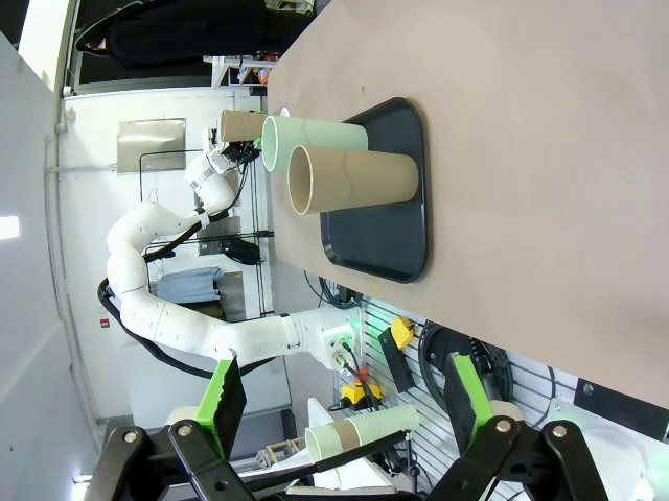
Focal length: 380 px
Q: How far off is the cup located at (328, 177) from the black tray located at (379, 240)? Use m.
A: 0.204m
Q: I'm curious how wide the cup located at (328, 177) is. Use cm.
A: 7.0cm
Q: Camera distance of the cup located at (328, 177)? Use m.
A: 0.424m
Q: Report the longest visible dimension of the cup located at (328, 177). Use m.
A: 0.172m
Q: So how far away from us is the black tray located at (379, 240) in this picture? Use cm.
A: 60.2cm
